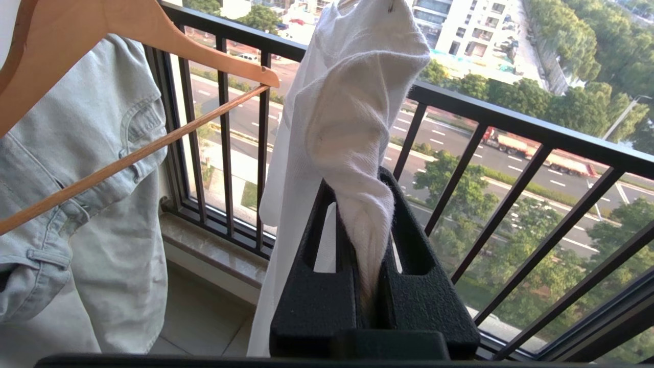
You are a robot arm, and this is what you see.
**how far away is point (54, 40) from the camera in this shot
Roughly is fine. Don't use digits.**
two hundred nineteen millimetres

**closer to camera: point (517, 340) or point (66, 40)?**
point (66, 40)

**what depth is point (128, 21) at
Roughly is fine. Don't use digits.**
two hundred fifty-nine millimetres

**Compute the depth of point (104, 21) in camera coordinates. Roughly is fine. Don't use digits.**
two hundred forty-seven millimetres

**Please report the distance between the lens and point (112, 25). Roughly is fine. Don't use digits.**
two hundred fifty-four millimetres

